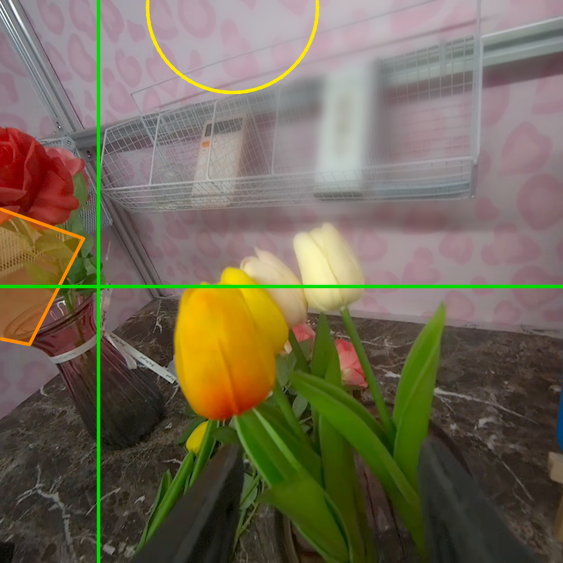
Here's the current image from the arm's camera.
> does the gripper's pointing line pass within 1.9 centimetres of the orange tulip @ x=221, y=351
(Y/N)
N
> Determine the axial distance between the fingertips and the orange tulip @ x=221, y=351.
1.8 centimetres
